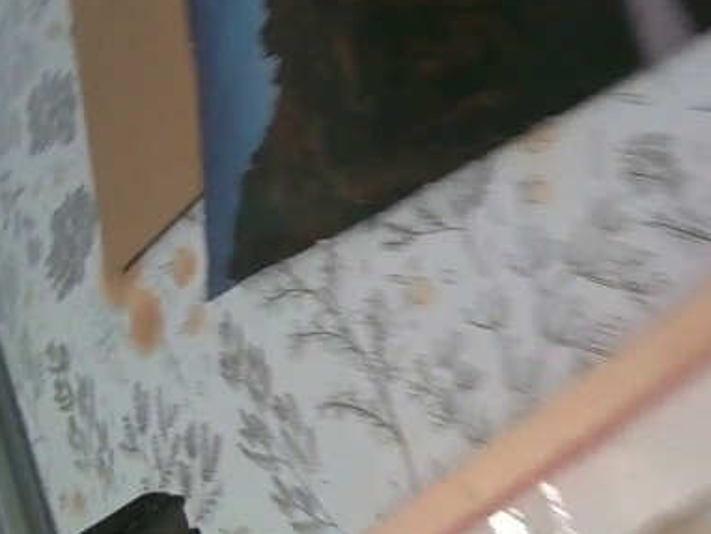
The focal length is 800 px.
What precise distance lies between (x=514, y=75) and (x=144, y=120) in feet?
0.739

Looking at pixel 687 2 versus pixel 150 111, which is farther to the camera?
pixel 150 111

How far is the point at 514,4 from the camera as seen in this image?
25.0 cm

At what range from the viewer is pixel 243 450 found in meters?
0.331

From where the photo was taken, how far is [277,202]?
0.326 m

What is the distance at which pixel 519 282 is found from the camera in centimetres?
24.0

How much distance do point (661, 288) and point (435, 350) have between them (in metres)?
0.082

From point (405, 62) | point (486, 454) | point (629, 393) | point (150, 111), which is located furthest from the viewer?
point (150, 111)

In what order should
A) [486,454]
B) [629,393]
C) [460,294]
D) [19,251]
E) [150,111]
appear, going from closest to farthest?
[629,393], [486,454], [460,294], [150,111], [19,251]

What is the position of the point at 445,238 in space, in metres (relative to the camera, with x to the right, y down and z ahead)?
(0.030, -0.010, 0.264)

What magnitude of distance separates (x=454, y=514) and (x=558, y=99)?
0.127 m

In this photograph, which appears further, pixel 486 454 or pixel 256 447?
pixel 256 447

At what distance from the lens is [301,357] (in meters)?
0.312

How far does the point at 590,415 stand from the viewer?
0.671ft

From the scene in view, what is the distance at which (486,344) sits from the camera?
24.7cm

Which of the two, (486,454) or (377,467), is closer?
(486,454)

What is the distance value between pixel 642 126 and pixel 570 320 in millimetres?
59

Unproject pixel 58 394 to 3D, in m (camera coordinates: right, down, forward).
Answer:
(-0.152, 0.067, 0.452)

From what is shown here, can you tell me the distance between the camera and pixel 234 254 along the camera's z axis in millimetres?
346

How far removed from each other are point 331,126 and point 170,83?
12.5 centimetres

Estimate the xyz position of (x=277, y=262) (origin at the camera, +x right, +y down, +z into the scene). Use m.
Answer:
(-0.029, -0.002, 0.324)

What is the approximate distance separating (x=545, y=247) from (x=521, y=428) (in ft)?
0.178

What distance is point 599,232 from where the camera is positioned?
0.724 ft
